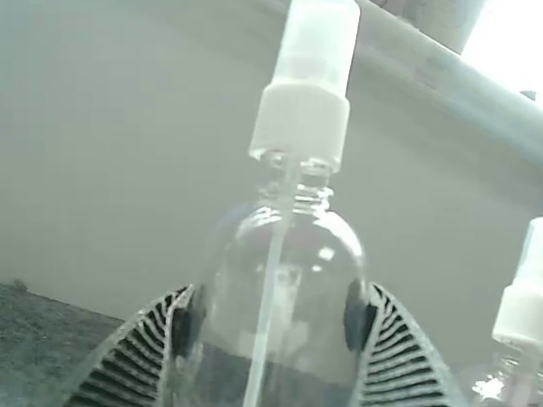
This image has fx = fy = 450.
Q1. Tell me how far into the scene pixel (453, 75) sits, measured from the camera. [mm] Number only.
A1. 452

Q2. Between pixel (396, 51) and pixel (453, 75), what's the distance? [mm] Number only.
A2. 66

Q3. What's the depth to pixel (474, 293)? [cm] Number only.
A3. 55.2

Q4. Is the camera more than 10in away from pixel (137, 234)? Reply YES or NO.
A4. YES

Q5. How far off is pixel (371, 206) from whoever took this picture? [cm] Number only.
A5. 50.0

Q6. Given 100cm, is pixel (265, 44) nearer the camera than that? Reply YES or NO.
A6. YES

